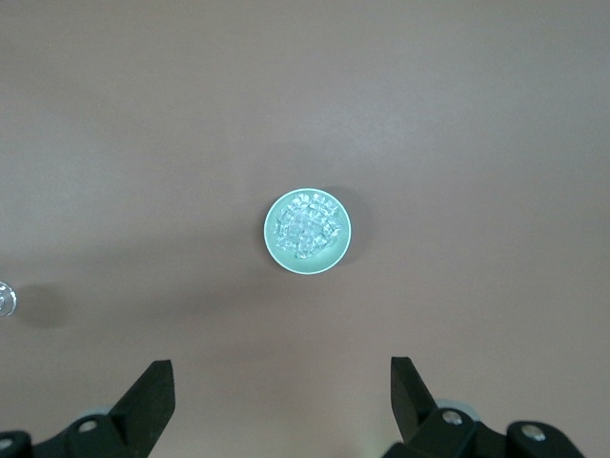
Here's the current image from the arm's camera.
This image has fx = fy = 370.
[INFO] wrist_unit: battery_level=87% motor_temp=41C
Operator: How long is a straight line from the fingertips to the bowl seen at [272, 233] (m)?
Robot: Approx. 0.434 metres.
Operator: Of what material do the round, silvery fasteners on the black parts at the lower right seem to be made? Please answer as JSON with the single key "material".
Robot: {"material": "metal"}
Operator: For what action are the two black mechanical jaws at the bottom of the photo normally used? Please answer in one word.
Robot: Gripping
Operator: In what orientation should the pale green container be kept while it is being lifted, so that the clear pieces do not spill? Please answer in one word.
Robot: Upright
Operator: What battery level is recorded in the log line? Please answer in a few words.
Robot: 87 percent
